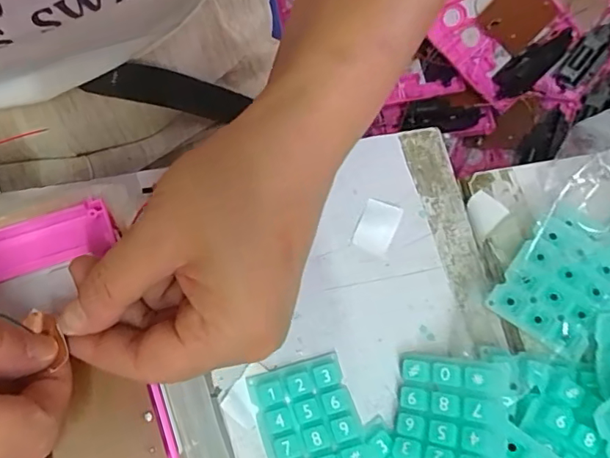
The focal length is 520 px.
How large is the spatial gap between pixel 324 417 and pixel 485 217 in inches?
5.62

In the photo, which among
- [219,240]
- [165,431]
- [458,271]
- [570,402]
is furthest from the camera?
[458,271]

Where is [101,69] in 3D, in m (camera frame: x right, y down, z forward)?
(-0.123, -0.096, 0.290)

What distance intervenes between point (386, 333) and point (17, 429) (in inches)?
7.64

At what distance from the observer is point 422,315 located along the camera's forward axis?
11.95 inches

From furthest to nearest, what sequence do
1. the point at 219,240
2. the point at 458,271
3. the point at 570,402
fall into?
the point at 458,271 → the point at 570,402 → the point at 219,240

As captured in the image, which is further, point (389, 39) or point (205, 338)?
point (389, 39)

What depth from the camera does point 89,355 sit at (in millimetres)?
191

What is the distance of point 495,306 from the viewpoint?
0.298 metres

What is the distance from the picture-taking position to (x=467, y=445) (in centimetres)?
25.7

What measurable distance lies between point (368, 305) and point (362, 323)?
0.035 ft

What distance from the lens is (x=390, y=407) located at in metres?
0.287

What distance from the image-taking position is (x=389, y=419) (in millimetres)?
286

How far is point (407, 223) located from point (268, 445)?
0.143 meters

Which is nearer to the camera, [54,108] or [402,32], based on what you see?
[402,32]

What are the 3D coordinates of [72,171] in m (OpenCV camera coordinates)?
(-0.158, -0.039, 0.327)

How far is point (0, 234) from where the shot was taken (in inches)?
8.97

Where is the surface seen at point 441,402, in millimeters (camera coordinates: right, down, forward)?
(61, 82, 271)

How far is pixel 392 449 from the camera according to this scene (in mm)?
269

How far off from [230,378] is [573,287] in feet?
0.594

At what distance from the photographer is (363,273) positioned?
30.2 centimetres

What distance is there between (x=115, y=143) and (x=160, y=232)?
19.2 centimetres

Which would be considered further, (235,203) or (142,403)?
(142,403)
